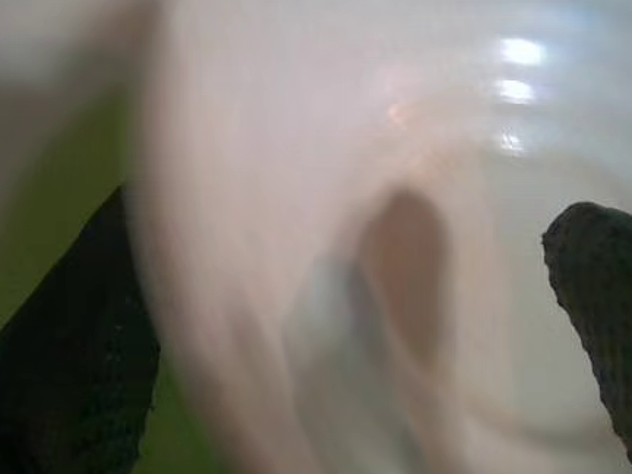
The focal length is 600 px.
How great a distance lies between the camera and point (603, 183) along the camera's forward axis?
137 millimetres

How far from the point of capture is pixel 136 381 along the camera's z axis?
2.91 inches

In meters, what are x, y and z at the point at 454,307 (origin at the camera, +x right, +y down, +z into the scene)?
(0.028, 0.014, 0.119)

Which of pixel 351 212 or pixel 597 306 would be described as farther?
pixel 351 212

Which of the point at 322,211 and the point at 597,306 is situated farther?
the point at 322,211

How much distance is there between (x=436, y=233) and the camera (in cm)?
12.5

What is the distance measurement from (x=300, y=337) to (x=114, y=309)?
0.125ft

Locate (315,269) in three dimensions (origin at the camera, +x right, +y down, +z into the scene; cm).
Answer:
(0.0, 0.6, 10.9)

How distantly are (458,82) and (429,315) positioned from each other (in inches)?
2.08

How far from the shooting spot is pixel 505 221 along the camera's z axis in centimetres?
13.0

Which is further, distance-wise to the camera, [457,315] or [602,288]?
[457,315]

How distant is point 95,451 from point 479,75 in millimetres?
108

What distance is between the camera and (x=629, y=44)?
13.2 centimetres

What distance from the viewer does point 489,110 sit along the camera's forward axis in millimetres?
133

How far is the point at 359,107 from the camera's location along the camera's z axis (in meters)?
0.123

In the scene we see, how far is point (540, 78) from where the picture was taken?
0.434 feet

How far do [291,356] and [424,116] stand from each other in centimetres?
6.4
